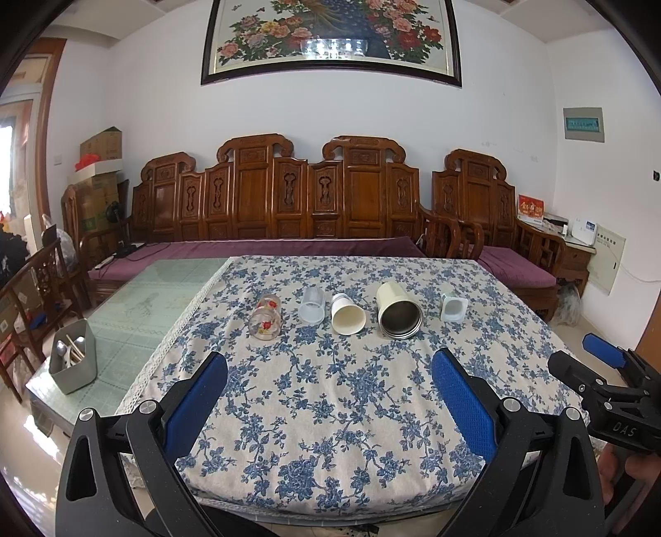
### To reach the small white square-mouthed plastic cup located at (453, 309), which way would the frosted translucent plastic cup located at (312, 305) need to slide across the image, right or left?
right

### To reach the cream paper cup located at (348, 314), does the small white square-mouthed plastic cup located at (453, 309) need to go left or right, judging by the image?
left

### Would the frosted translucent plastic cup located at (312, 305) be narrow enough to fit between fingers spread 0.02 meters apart?
nope

